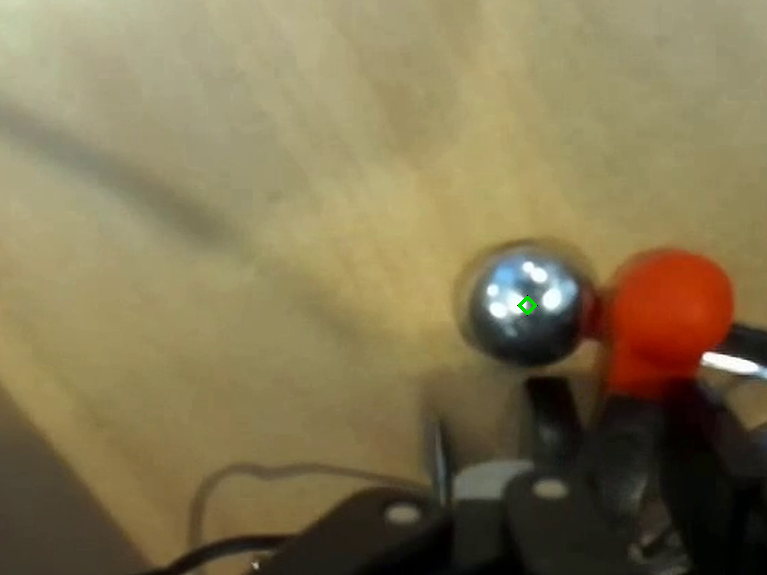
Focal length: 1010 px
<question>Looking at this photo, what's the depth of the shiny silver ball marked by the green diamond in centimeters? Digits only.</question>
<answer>16.2</answer>
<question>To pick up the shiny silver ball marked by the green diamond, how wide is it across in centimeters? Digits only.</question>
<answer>2.1</answer>
